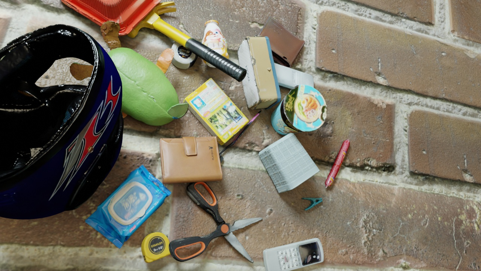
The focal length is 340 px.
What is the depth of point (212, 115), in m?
0.804
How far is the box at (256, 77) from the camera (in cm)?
84.5
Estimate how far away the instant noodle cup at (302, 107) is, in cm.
83.4
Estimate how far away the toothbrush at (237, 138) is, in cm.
83.5
